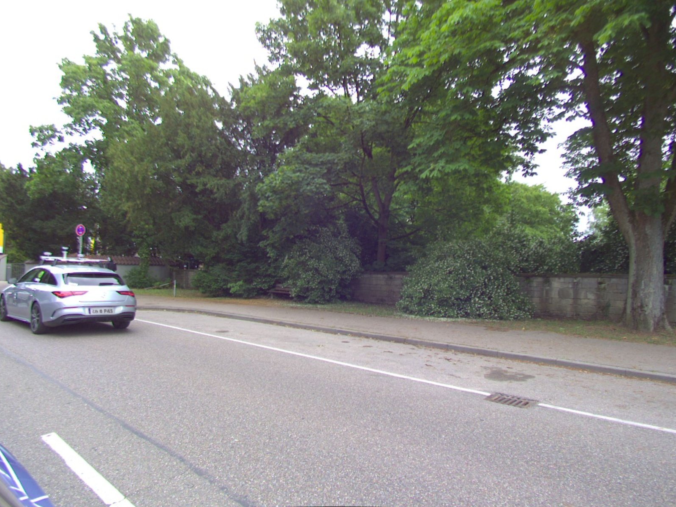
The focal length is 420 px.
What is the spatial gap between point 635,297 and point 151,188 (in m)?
17.1

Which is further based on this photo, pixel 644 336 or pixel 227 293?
pixel 227 293

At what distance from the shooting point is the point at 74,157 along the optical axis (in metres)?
23.2

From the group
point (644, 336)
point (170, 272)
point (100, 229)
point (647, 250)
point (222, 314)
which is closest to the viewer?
point (644, 336)

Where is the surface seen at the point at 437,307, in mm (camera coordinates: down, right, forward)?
(1552, 2946, 12483)

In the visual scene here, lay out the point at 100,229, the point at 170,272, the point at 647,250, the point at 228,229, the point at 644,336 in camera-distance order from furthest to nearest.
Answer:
the point at 100,229 → the point at 170,272 → the point at 228,229 → the point at 647,250 → the point at 644,336

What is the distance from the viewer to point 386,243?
1831cm

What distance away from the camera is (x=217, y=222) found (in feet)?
65.6

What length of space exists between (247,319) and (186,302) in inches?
252

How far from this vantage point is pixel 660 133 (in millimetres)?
9483

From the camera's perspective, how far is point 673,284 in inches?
438

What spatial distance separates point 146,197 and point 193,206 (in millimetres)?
2005

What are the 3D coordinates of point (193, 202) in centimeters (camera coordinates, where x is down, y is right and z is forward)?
(-232, -678, 1979)

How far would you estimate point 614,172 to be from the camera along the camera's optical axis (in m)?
10.3

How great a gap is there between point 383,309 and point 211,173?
31.4 ft

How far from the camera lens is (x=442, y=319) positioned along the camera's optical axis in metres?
12.4

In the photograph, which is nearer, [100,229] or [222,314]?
[222,314]

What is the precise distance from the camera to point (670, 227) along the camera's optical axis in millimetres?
10231

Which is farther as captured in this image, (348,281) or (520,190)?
(520,190)

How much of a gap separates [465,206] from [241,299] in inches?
424

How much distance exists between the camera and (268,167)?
1713 cm

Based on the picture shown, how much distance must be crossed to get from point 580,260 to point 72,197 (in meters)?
27.8

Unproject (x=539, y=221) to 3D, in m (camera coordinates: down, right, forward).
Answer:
(-4.57, 29.49, 61.45)
